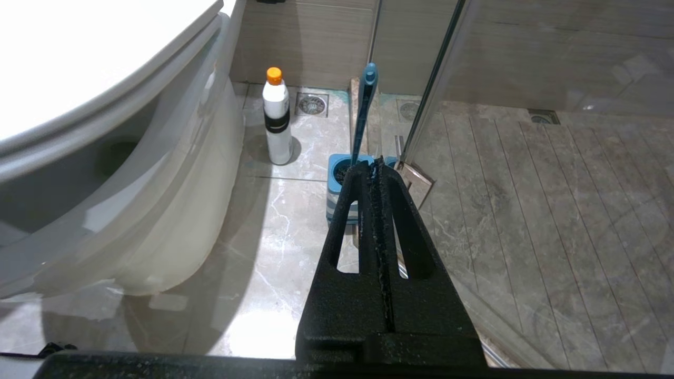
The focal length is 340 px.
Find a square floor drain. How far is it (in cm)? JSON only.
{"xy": [312, 101], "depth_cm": 102.4}
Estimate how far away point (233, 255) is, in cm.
75.2
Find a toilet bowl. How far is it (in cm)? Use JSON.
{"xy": [90, 163], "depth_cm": 60.0}
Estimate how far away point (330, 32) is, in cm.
90.7
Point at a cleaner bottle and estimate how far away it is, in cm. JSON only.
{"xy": [275, 92], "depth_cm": 71.7}
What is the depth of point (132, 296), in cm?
69.5
